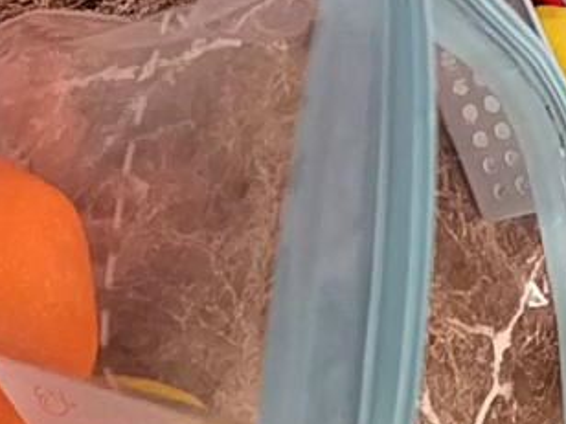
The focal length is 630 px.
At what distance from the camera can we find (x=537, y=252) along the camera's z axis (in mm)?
365

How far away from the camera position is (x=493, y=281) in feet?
1.105

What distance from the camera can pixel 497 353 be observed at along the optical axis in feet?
1.076

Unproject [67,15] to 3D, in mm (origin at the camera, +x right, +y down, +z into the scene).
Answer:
(-88, -78, 235)

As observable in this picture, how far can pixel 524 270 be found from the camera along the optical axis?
1.163ft

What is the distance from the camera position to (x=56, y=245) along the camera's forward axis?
0.157 meters

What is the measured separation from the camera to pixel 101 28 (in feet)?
0.799

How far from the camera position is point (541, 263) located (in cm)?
36.5

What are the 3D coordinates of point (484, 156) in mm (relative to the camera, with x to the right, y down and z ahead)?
(106, -29, 320)

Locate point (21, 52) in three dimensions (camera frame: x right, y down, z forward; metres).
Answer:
(-0.102, -0.060, 0.224)

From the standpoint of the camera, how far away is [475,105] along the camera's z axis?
31.6 cm

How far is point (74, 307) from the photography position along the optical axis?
157mm
